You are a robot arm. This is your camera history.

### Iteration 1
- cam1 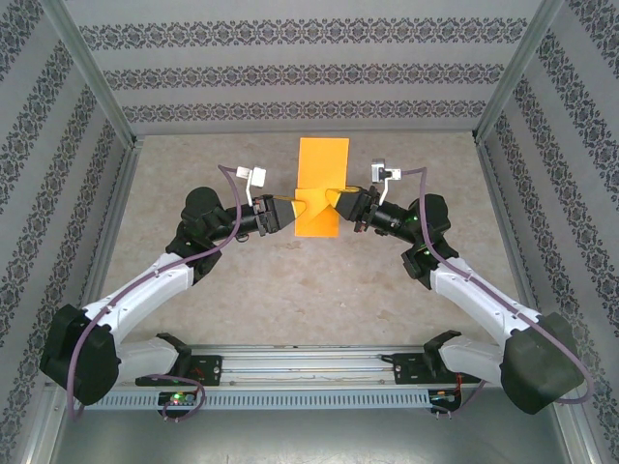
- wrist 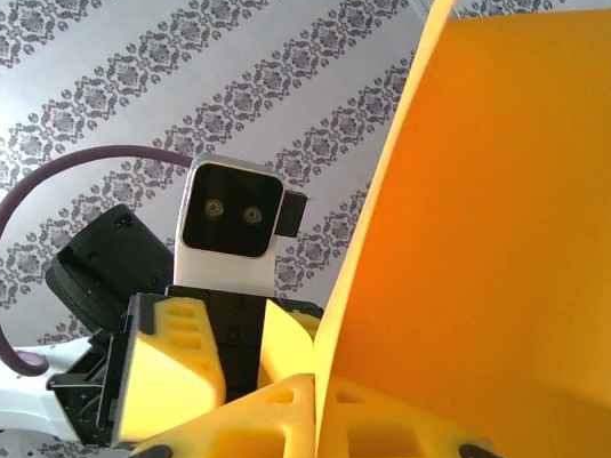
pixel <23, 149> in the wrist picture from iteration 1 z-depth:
0.525 metres

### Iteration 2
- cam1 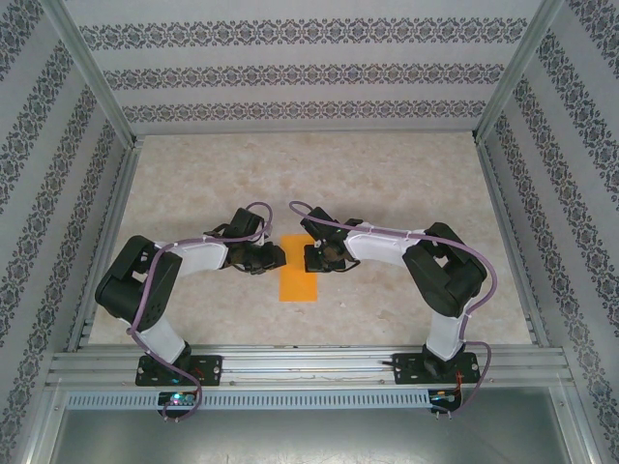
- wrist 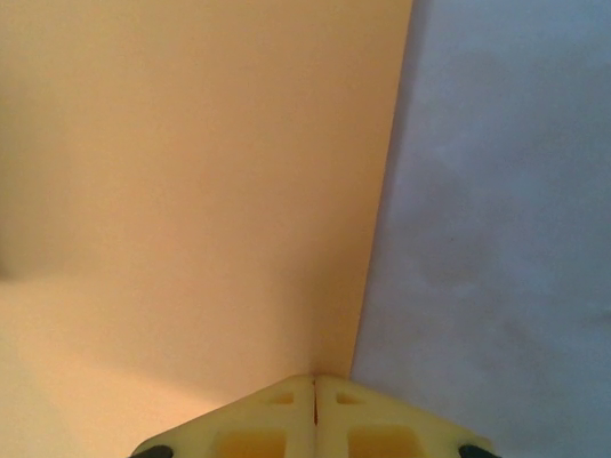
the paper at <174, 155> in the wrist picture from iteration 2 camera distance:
0.089 metres
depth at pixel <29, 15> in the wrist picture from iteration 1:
0.518 metres
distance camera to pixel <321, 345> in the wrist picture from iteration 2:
0.090 metres
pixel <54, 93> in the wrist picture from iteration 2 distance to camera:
0.094 metres
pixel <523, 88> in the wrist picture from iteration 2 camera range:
0.069 metres
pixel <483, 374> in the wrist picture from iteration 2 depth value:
0.082 metres
